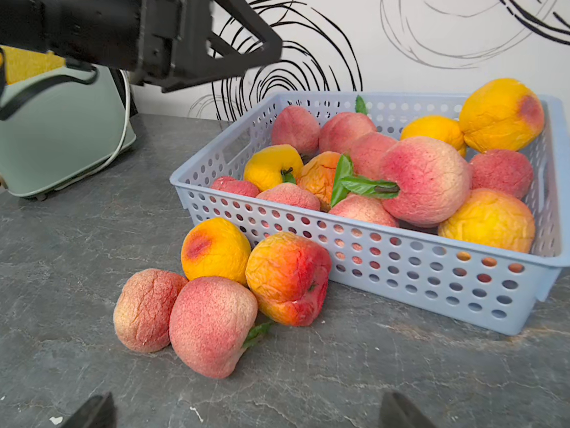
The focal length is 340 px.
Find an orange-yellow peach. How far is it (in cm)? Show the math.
Position in the image: (289, 263)
Edges: (247, 267), (326, 289)
Size in the image = sqrt((326 - 247)**2 + (289 - 267)**2) = 82 px
True size ~ 7.0 cm
Depth = focal length * true size / size in the image = 340 * 7.0 / 82 = 29.0 cm
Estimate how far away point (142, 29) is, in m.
0.208
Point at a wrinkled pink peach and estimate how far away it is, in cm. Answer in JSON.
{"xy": [422, 163], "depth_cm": 25.9}
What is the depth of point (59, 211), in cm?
53.8
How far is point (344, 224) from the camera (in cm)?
26.9
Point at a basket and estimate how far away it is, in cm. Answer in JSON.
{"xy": [480, 284], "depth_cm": 24.2}
